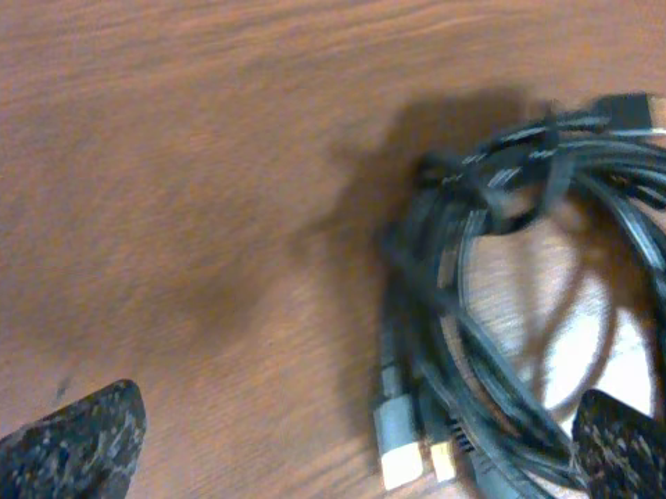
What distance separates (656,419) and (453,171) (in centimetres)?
13.5

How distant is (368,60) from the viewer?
0.534ft

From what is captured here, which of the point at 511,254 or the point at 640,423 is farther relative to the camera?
the point at 511,254

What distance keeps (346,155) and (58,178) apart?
89 millimetres

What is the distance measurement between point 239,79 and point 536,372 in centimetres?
14.9

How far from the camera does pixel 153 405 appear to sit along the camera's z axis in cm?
14.0

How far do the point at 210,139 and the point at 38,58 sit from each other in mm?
55

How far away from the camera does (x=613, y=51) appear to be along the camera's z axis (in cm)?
18.3

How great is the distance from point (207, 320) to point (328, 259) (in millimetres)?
43

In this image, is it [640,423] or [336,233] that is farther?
[336,233]

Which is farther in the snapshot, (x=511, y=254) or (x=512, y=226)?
(x=511, y=254)

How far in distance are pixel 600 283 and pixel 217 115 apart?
156 mm

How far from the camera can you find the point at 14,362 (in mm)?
135

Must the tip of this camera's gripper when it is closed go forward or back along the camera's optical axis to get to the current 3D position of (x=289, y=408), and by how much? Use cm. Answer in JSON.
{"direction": "forward", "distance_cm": 5.1}

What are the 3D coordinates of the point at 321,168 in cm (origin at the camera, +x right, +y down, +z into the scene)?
(-0.4, -2.8, 15.6)

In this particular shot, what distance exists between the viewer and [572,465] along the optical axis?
0.134m

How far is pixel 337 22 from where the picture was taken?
162 millimetres

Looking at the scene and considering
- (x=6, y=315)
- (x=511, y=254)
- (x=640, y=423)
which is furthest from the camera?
(x=511, y=254)

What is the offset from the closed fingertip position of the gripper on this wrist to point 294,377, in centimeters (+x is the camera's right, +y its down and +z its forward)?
(-1.9, 0.8, 5.3)

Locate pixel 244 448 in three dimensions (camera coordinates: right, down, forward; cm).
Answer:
(-2.7, 6.2, 14.3)

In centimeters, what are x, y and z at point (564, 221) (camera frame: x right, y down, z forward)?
(9.1, -1.1, 17.0)

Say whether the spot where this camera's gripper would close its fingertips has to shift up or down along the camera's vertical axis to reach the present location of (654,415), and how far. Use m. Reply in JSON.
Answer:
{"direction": "down", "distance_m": 0.033}

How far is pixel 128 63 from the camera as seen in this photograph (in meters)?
0.149

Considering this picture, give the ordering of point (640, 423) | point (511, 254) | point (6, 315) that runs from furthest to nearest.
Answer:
point (511, 254) → point (6, 315) → point (640, 423)

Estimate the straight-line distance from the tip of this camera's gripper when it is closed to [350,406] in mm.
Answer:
58

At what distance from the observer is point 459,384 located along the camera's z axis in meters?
0.132

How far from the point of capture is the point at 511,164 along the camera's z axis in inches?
5.39
